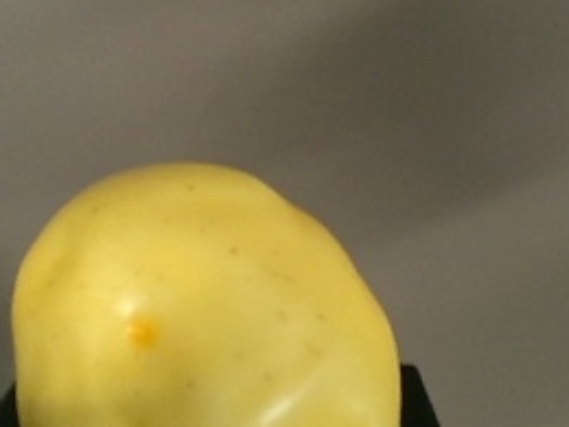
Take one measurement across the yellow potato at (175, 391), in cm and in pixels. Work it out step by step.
Physical size ~ 5.6 cm
Opposite edges: (18, 391), (399, 391)
Apparent size = 399 - 18 = 381 px
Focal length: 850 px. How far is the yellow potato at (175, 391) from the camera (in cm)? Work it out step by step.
Depth = focal length * physical size / apparent size = 850 * 5.6 / 381 = 12.5 cm
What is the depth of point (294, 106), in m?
0.330
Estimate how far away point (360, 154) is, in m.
0.340
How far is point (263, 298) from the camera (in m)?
0.119
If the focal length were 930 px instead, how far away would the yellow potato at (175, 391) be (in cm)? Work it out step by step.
Depth = focal length * physical size / apparent size = 930 * 5.6 / 381 = 13.7 cm
